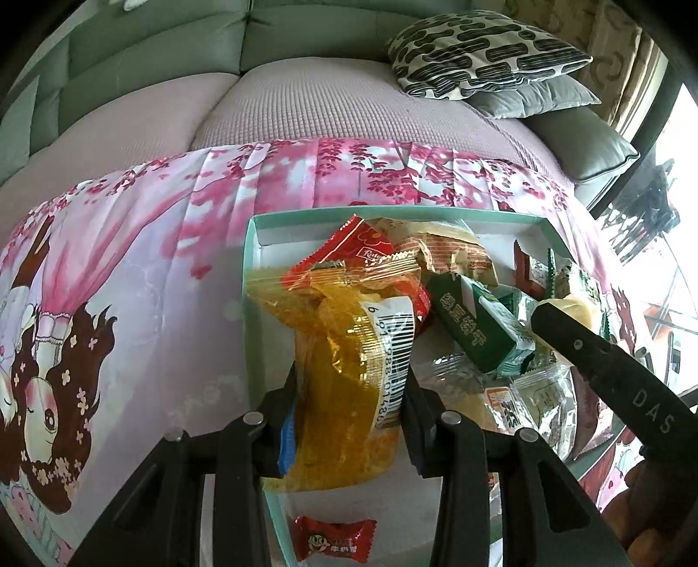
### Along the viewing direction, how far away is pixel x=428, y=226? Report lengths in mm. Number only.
159

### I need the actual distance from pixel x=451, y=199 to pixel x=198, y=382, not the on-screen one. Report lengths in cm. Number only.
26.6

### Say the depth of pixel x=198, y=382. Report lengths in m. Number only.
0.138

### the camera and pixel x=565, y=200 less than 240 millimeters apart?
No

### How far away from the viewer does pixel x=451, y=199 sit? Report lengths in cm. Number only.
24.1

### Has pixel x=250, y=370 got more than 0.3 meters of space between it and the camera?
No

